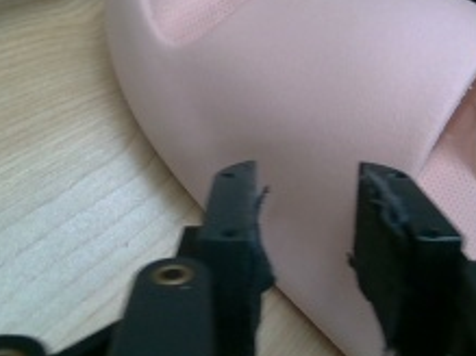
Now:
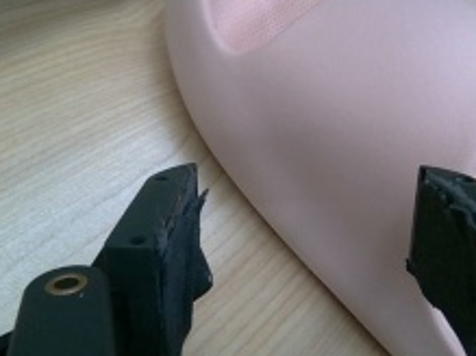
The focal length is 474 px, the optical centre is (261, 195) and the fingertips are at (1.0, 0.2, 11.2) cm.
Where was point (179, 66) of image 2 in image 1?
[120, 61]
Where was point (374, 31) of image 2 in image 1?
[319, 17]
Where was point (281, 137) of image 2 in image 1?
[224, 133]
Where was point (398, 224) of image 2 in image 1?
[344, 220]
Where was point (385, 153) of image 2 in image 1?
[332, 146]
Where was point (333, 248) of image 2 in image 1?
[285, 251]
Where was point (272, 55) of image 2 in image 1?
[213, 46]
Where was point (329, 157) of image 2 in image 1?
[274, 153]
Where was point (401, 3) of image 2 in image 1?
out of view
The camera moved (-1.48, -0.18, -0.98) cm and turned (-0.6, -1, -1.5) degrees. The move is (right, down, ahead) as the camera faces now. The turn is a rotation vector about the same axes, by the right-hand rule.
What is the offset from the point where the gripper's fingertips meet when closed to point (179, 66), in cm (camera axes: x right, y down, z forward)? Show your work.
In image 1: (120, 61)
Lens distortion: small
Corrected for the turn = (120, 61) rotated by (0.6, 1, 1.5) degrees = (132, 53)
Disparity in x = 132 - 179 = -47 px
Pixels from centre = 132 - 261 = -129 px
Depth = (focal length * move right - pixels from centre * move ahead) / disparity = (474 * (-1.48) - (-129) * (-0.98)) / (-47) = (-701.52 - 126.42) / (-47) = -827.94 / (-47) = 17.6 cm
Right of the camera = (x - centre x) * depth / focal length = (179 - 261) * 17.6 / 474 = -3.0 cm
Down from the camera = (y - centre y) * depth / focal length = (66 - 195) * 17.6 / 474 = -4.8 cm
Offset = (right, down, depth) - fingertips = (-3.0, -4.8, 17.6) - (1.0, 0.2, 11.2) = (-4.0, -5.0, 6.4) cm
Is that point where the fingertips would close? no
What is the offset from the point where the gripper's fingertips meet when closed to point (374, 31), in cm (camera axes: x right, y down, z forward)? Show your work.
In image 1: (319, 17)
Lens distortion: small
Corrected for the turn = (319, 17) rotated by (0.6, 1, 1.5) degrees = (332, 13)
Disparity in x = 332 - 374 = -42 px
Pixels from centre = 332 - 261 = 71 px
Depth = (focal length * move right - pixels from centre * move ahead) / disparity = (474 * (-1.48) - 71 * (-0.98)) / (-42) = (-701.52 - (-69.58)) / (-42) = -631.94 / (-42) = 15.0 cm
Right of the camera = (x - centre x) * depth / focal length = (374 - 261) * 15.0 / 474 = 3.6 cm
Down from the camera = (y - centre y) * depth / focal length = (31 - 195) * 15.0 / 474 = -5.2 cm
Offset = (right, down, depth) - fingertips = (3.6, -5.2, 15.0) - (1.0, 0.2, 11.2) = (2.6, -5.4, 3.8) cm
Is that point where the fingertips would close? no
